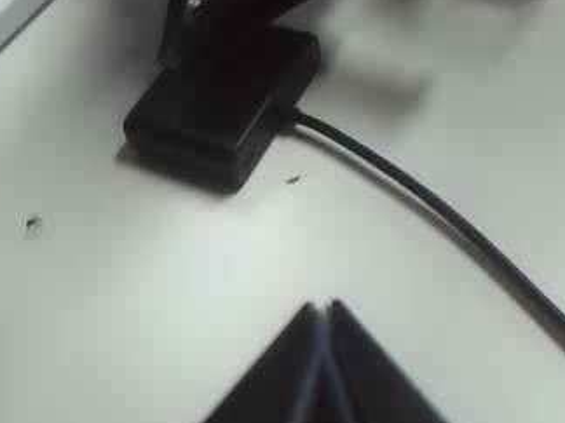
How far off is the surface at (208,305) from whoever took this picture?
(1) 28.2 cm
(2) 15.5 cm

(1)

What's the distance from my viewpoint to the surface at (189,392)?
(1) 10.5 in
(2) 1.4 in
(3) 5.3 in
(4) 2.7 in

(1)

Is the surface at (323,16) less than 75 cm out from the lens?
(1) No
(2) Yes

(2)

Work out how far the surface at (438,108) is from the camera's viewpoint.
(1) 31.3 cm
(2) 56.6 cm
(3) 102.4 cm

(1)

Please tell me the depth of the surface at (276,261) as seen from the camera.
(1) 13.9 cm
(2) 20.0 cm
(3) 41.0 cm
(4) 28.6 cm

(4)

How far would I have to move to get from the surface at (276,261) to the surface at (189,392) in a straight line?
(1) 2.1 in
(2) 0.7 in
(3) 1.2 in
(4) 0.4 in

(1)

